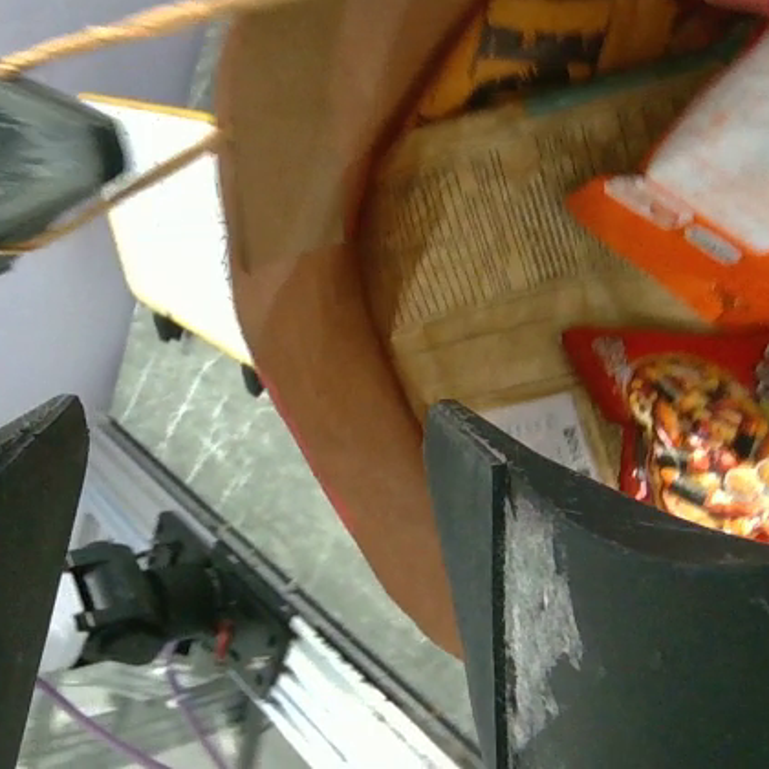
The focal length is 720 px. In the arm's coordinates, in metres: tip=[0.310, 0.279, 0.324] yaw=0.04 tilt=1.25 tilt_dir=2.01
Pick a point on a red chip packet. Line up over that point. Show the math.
Red chip packet: at (738, 420)
Where the gripper would land: (634, 427)
Offset right in the image ≈ 0.033 m
Offset up in the image ≈ 0.002 m
Image right, in the arm's axes = (cos(yaw), sin(yaw)) = (cos(0.04), sin(0.04)) = (0.999, 0.040)
Image up, in the arm's axes = (-sin(yaw), cos(yaw)) = (-0.040, 0.999)
Move = offset right * image right + offset up * image up = 0.033 * (0.999, 0.040) + 0.002 * (-0.040, 0.999) = (0.033, 0.003) m
New position = tip + move = (0.310, 0.279) + (0.033, 0.003) = (0.343, 0.282) m
Distance to move = sqrt(0.033^2 + 0.003^2) = 0.033 m
Already lined up (within 0.02 m)? 0.033 >= 0.02, so no
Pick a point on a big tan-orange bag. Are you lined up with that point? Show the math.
Big tan-orange bag: at (335, 46)
Where the gripper would land: (634, 427)
Offset right in the image ≈ -0.019 m
Offset up in the image ≈ 0.106 m
Image right, in the arm's axes = (cos(yaw), sin(yaw)) = (cos(0.04), sin(0.04)) = (0.999, 0.040)
Image up, in the arm's axes = (-sin(yaw), cos(yaw)) = (-0.040, 0.999)
Move = offset right * image right + offset up * image up = -0.019 * (0.999, 0.040) + 0.106 * (-0.040, 0.999) = (-0.023, 0.105) m
New position = tip + move = (0.310, 0.279) + (-0.023, 0.105) = (0.287, 0.384) m
Distance to move = sqrt((-0.023)^2 + 0.105^2) = 0.107 m
Lined up (within 0.02 m)? 0.107 >= 0.02, so no
